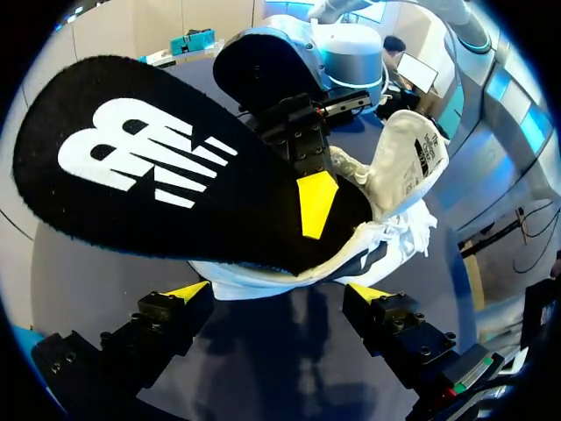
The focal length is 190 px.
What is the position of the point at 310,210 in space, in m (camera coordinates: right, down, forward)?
(0.018, -0.003, 0.106)

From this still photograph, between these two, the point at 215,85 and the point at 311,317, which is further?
the point at 215,85

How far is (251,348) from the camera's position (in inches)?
5.93

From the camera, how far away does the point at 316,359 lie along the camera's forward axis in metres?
0.149

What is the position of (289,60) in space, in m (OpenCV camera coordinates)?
(0.007, -0.107, 0.095)

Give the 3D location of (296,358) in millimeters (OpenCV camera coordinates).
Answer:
(18, 148, 149)

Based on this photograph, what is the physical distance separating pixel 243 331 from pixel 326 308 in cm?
9.1

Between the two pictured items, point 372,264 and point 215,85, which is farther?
point 215,85

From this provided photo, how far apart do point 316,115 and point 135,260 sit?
0.822ft

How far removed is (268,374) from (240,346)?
0.043m

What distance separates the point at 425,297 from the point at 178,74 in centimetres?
91.5

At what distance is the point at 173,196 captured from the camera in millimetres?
47

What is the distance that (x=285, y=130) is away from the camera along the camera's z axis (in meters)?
0.135

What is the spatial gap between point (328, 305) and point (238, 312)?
0.095 meters

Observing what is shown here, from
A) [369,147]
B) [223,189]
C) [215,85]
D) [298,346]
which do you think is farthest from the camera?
[215,85]

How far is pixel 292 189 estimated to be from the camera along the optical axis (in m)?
0.104

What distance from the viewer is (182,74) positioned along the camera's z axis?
18.51 inches

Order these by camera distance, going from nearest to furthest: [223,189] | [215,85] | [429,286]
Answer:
1. [223,189]
2. [429,286]
3. [215,85]

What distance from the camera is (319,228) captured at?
0.109 metres

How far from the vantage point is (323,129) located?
126mm

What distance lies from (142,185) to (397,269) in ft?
0.878

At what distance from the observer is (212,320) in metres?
0.160
